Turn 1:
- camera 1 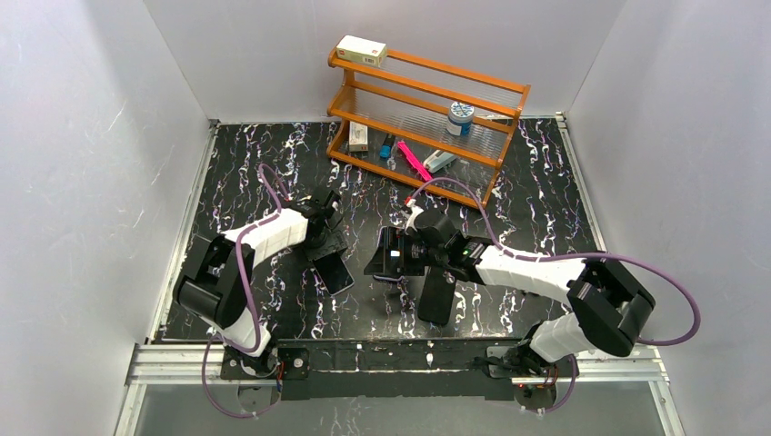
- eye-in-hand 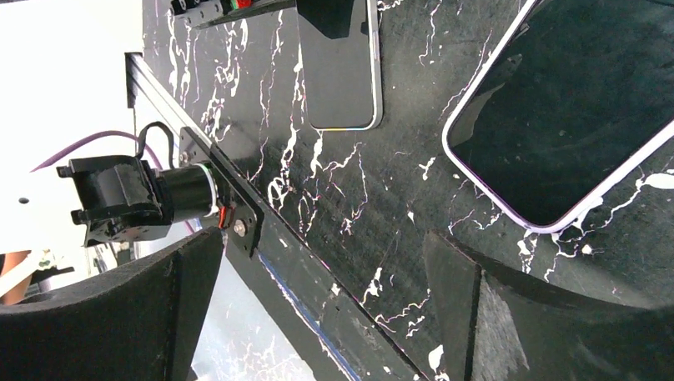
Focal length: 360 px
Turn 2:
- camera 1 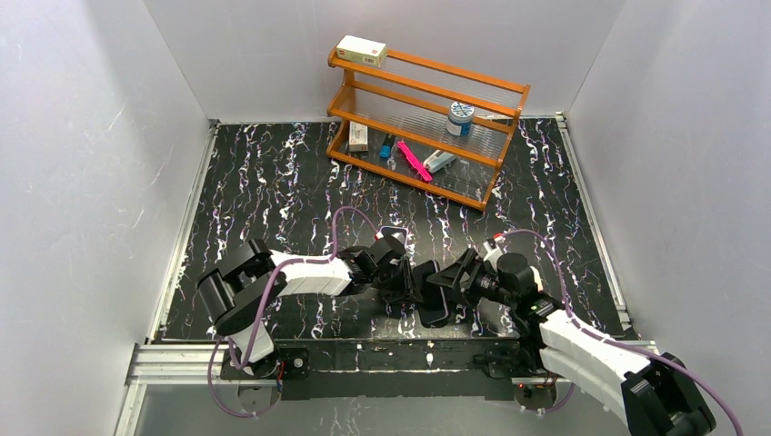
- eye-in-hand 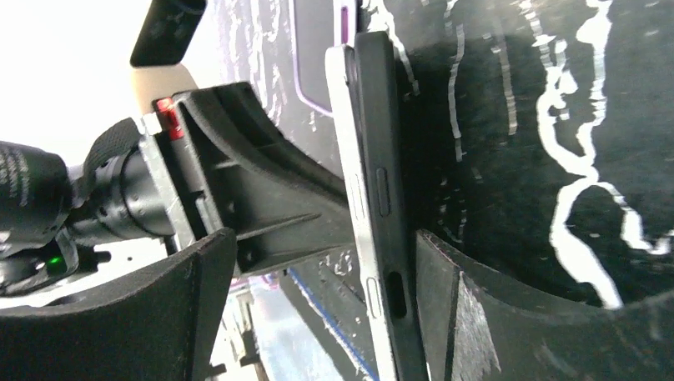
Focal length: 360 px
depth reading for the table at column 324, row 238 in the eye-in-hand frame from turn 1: 30.7 centimeters
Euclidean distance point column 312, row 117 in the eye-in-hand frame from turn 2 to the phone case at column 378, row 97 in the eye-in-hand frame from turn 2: 17.1 centimeters
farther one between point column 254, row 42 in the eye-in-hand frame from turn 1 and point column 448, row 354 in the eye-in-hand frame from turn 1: point column 254, row 42 in the eye-in-hand frame from turn 1
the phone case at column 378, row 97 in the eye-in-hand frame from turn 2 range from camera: 12.6 centimeters
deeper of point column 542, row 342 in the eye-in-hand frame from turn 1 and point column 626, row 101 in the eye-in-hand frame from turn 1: point column 626, row 101 in the eye-in-hand frame from turn 1
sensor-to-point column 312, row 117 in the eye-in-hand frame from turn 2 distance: 29.1 centimeters
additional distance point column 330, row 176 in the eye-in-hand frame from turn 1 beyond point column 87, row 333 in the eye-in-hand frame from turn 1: 21.7 centimeters
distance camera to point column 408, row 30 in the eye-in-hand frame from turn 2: 16.7 centimeters
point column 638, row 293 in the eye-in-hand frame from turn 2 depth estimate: 10.3 centimeters
